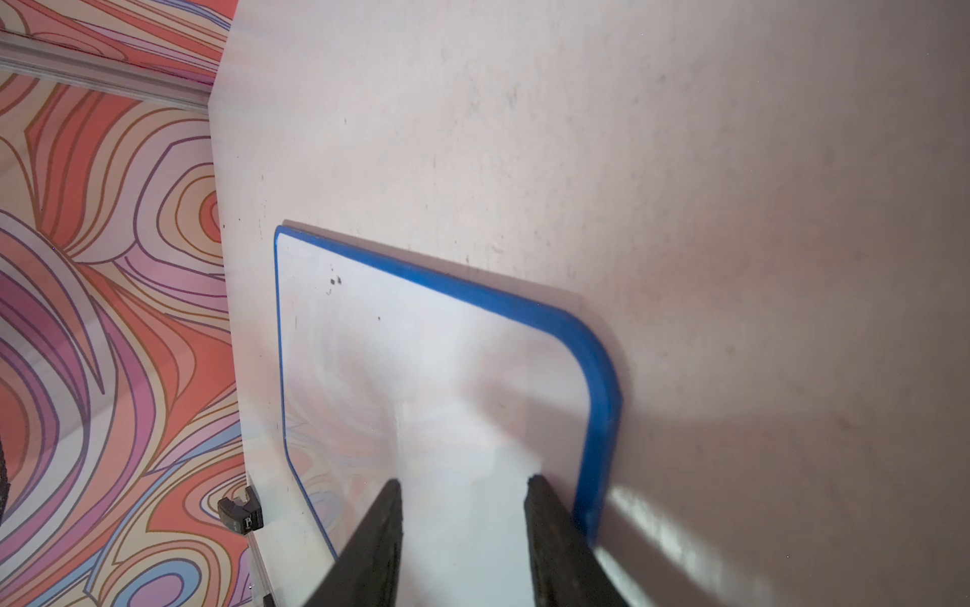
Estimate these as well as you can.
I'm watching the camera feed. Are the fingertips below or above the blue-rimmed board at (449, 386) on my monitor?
Below

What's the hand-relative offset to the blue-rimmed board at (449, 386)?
Left: 0.008 meters; up: 0.004 meters; forward: 0.039 meters

